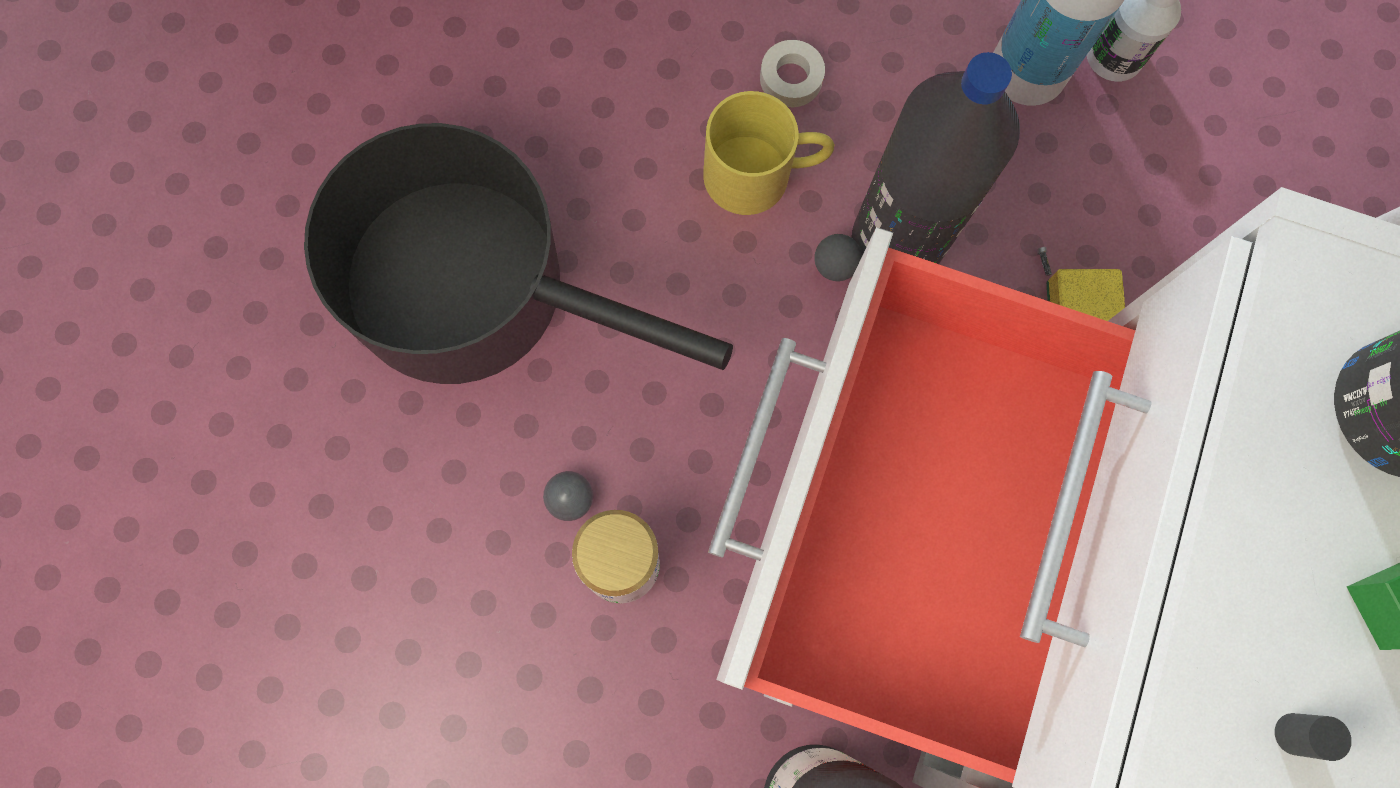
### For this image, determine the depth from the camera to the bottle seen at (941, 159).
819 mm

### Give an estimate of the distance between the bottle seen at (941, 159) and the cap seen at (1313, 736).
454 mm

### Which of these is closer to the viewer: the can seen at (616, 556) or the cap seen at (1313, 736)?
the cap

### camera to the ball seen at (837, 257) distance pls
1016 mm

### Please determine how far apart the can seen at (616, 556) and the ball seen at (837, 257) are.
340 mm

